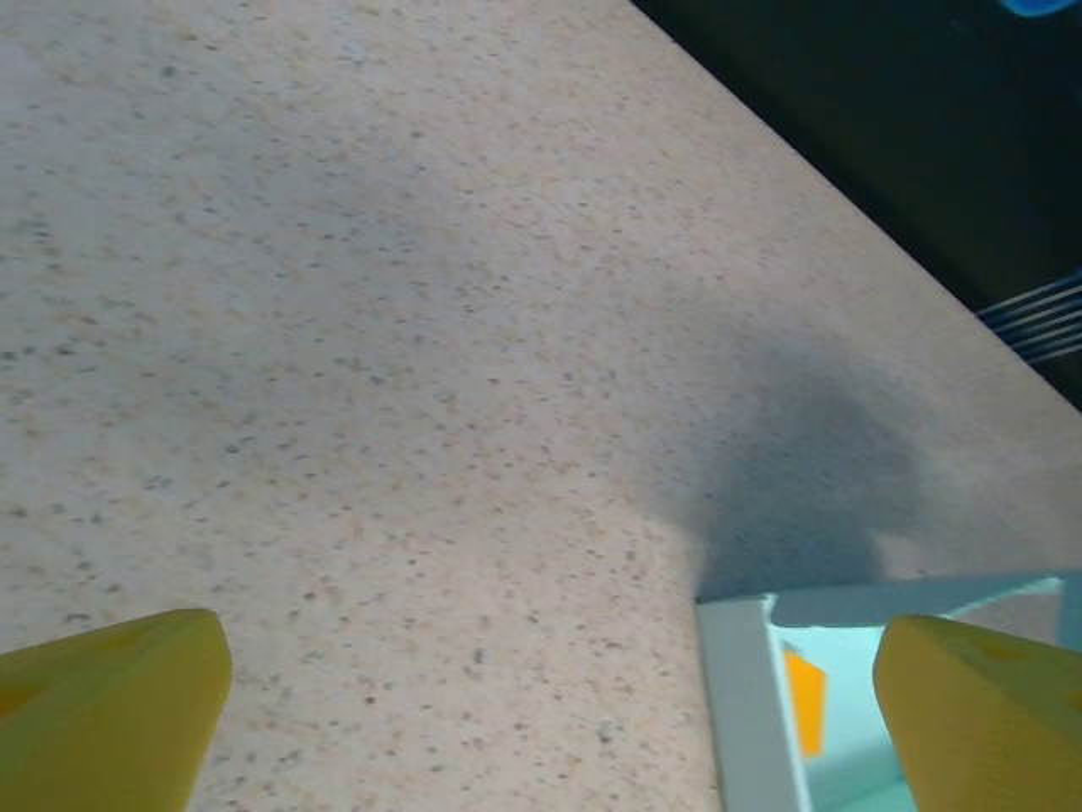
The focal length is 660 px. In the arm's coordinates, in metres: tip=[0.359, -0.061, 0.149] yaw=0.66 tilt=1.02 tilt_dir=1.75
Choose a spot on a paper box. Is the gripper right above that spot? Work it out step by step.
Paper box: pixel (829, 621)
Going straight down, the gripper lands at: (275, 658)
Gap right in the picture ~ 0.159 m
Gap up in the picture ~ 0.014 m
Picture right, in the arm's axes = (cos(yaw), sin(yaw)) = (cos(0.66), sin(0.66)) = (0.790, 0.613)
Picture up, in the arm's axes = (-sin(yaw), cos(yaw)) = (-0.613, 0.790)
Move = gap right * picture right + gap up * picture up = 0.159 * (0.790, 0.613) + 0.014 * (-0.613, 0.790) = (0.117, 0.109) m
New position = tip + move = (0.359, -0.061) + (0.117, 0.109) = (0.476, 0.048) m
Length of the move = sqrt(0.117**2 + 0.109**2) = 0.160 m
Lined up (within 0.02 m)? 0.160 >= 0.02, so no
